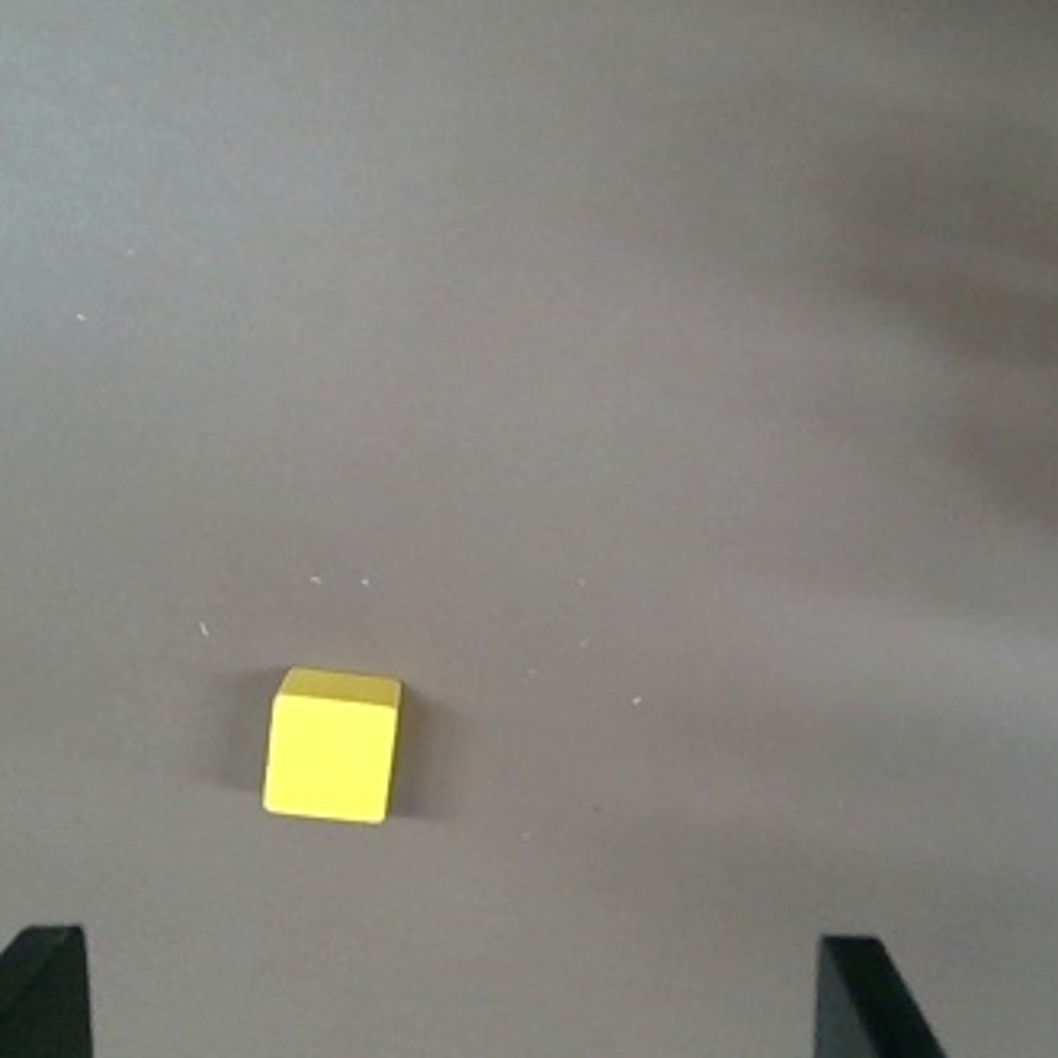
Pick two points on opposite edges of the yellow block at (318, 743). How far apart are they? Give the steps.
Actual size ≈ 4.9 cm
Edge pixels: (269, 738), (394, 752)
Size in the image = √((394 - 269)² + (752 - 738)²) = 126 px
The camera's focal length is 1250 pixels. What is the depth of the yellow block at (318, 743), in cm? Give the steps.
Depth = focal length · actual size / size in the image = 1250 · 4.9 / 126 = 48.6 cm
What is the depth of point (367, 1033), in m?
0.57
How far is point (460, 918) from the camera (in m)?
0.56
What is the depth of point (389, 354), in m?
0.54
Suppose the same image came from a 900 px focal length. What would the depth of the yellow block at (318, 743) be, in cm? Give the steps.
Depth = focal length · actual size / size in the image = 900 · 4.9 / 126 = 35.0 cm
